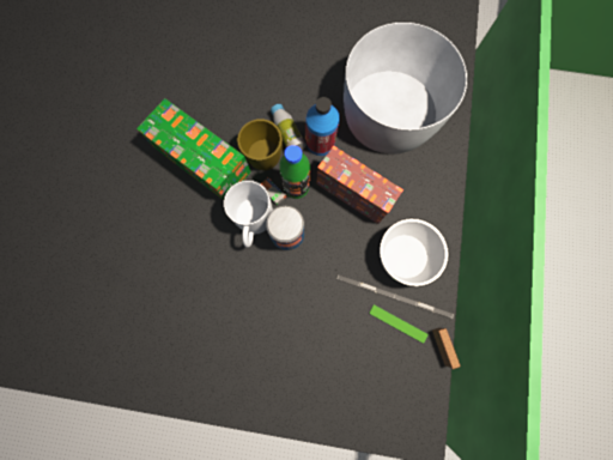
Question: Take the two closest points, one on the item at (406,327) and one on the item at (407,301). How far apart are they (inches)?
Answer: 1 inch

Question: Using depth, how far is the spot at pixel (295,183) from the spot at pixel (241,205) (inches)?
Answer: 6 inches

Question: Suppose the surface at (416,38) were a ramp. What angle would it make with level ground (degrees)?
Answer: 88°

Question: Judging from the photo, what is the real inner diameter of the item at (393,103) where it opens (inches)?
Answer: 9 inches

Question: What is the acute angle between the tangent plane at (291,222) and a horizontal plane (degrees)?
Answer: 0°

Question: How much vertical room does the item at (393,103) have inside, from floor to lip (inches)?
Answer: 6 inches

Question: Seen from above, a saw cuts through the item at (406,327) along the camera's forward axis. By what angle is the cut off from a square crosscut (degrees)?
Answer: 29°

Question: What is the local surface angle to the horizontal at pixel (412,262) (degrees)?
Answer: 0°

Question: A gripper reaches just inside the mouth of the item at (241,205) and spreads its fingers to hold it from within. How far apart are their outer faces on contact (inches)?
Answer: 3 inches

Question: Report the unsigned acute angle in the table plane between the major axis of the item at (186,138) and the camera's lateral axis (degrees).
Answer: 37°

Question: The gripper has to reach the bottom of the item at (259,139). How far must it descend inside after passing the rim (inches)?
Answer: 3 inches

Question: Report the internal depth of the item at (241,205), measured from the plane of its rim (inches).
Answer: 4 inches

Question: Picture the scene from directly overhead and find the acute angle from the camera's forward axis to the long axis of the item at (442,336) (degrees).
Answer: 17°

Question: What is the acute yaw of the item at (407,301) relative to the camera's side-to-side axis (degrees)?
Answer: 19°

